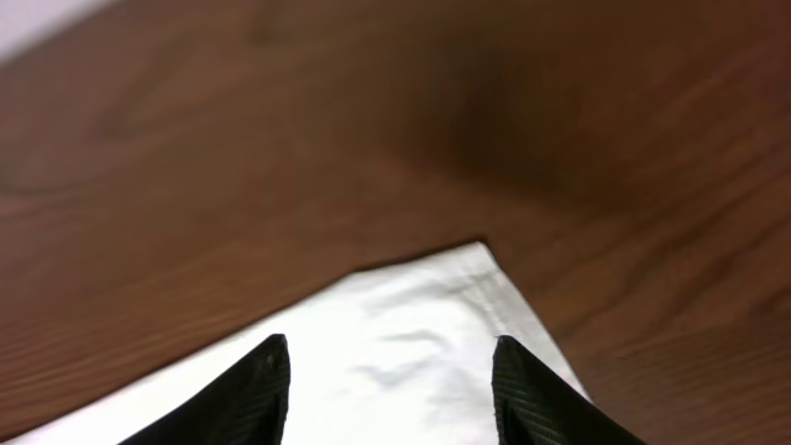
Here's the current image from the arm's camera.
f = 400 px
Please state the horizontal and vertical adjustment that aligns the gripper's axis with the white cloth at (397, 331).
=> right 0.2 centimeters / down 8.0 centimeters
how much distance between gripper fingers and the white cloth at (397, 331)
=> 13.4 centimeters
